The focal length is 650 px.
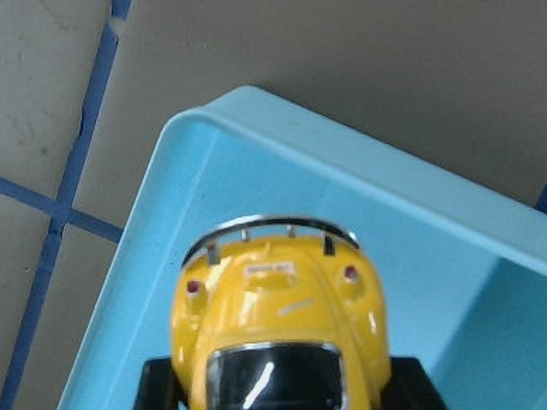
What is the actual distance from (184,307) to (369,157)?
0.148m

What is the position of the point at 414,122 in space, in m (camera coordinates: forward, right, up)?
(0.326, 0.070, 0.041)

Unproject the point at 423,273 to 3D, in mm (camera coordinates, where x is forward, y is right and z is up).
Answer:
(355, 79, -36)

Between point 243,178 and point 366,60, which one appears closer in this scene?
point 366,60

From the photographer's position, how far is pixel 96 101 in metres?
0.344

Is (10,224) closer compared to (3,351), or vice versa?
(10,224)

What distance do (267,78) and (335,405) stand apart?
0.731 ft

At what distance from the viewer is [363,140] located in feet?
1.039

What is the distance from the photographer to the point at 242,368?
0.439 ft

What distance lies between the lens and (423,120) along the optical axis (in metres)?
0.325

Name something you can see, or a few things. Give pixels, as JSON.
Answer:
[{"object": "light blue bin", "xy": [132, 287]}]

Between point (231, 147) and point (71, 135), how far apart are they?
9.1cm

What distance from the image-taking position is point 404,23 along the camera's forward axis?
30.9 cm

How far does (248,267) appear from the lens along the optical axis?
149mm

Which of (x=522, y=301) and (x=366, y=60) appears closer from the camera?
(x=366, y=60)

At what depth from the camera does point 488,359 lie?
14.50 inches

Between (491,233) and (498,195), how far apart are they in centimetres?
8.8

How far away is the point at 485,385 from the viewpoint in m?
0.374
